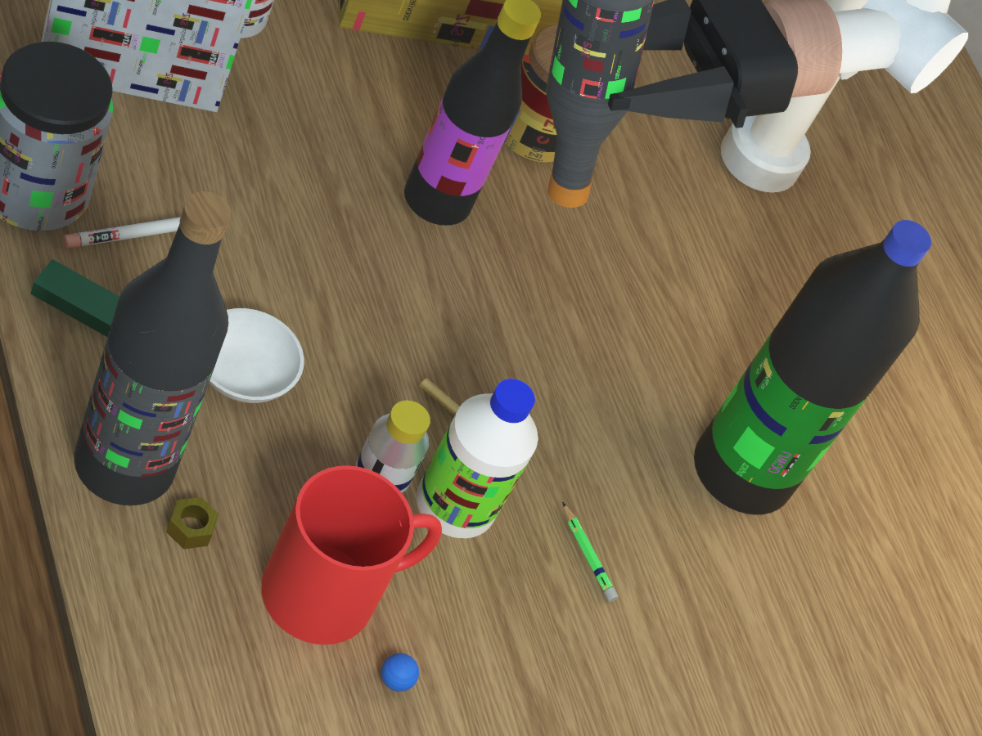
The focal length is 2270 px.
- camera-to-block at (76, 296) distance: 5.7 feet.
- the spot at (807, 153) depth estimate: 6.7 feet.
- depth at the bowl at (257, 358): 5.8 feet.
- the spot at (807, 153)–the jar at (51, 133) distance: 2.3 feet.
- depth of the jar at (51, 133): 5.5 feet.
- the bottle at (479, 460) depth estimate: 5.4 feet.
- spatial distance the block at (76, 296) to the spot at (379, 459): 0.9 feet.
